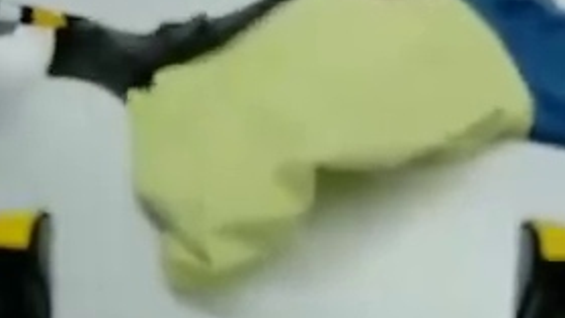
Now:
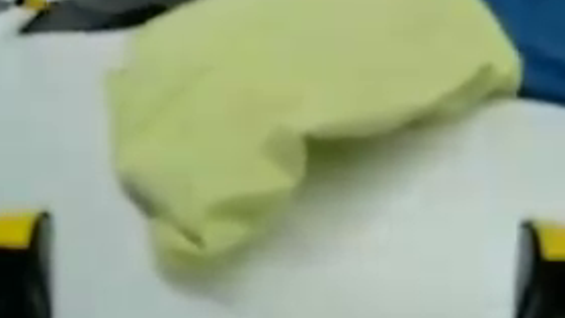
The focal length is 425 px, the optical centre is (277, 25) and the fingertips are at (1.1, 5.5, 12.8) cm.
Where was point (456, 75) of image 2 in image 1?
[468, 115]
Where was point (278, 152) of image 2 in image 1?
[288, 179]
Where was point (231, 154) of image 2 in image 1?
[244, 178]
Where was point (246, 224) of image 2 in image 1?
[253, 246]
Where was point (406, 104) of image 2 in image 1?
[417, 140]
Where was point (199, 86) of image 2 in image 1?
[218, 111]
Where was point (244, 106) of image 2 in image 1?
[259, 133]
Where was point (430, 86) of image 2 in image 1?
[442, 124]
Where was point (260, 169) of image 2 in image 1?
[270, 194]
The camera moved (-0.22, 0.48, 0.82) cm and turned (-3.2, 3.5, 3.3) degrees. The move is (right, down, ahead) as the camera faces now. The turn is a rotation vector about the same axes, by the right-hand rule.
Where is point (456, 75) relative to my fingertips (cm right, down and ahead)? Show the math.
Same point in image 1: (468, 115)
Lens distortion: too large to triangulate
Depth by eye ≈ 22.2 cm
Right of the camera ≈ 10.0 cm
Down from the camera ≈ 2.8 cm
Offset = (right, down, depth) - fingertips = (10.0, 2.8, 22.2) - (1.1, 5.5, 12.8) = (8.9, -2.7, 9.4) cm
Would the fingertips close on that exact spot? no
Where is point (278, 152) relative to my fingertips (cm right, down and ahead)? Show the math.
Same point in image 1: (288, 179)
Lens distortion: small
With the camera's turn undone = (288, 179) rotated by (3.2, -3.5, -3.3) degrees = (270, 152)
Parallax in x = 270 - 278 = -8 px, too small to triangulate
Depth by eye ≈ 20.1 cm
Right of the camera ≈ 0.1 cm
Down from the camera ≈ 6.2 cm
Offset = (right, down, depth) - fingertips = (0.1, 6.2, 20.1) - (1.1, 5.5, 12.8) = (-1.0, 0.7, 7.3) cm
Would the fingertips close on that exact spot? no
